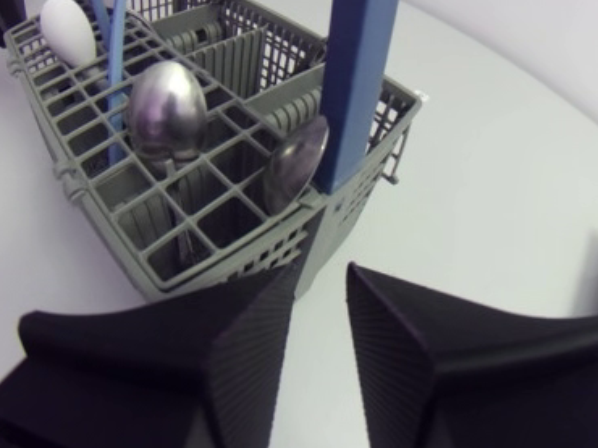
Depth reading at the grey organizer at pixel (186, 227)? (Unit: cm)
Maybe 10.3 cm.
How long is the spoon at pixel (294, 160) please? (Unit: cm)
Best guess, 3.2 cm.
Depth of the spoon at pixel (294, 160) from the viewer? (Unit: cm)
I'd estimate 10.0 cm.
